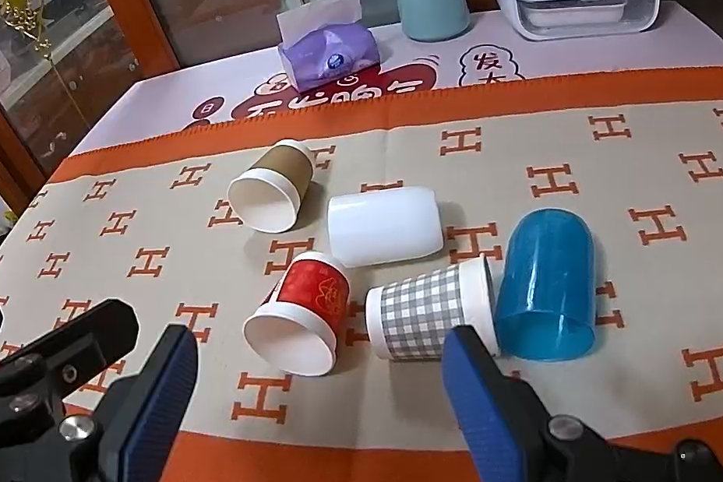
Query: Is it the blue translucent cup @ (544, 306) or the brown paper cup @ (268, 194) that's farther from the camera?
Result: As for the blue translucent cup @ (544, 306) and the brown paper cup @ (268, 194), the farther away is the brown paper cup.
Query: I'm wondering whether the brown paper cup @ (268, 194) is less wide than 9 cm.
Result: Yes
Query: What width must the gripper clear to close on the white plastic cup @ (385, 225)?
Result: The white plastic cup @ (385, 225) has a width of 6.1 cm.
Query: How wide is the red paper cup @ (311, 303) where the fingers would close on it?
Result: The span of the red paper cup @ (311, 303) from edge to edge is 5.7 cm.
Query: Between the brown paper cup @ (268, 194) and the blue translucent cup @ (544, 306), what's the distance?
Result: The brown paper cup @ (268, 194) and the blue translucent cup @ (544, 306) are 28.6 cm apart.
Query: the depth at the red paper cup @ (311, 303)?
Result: The distance from the camera to the red paper cup @ (311, 303) is 33.5 cm.
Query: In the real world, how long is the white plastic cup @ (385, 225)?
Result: The overall length of the white plastic cup @ (385, 225) works out to 9.2 cm.
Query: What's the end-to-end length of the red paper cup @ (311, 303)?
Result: The real-world length of the red paper cup @ (311, 303) comes to approximately 9.5 cm.
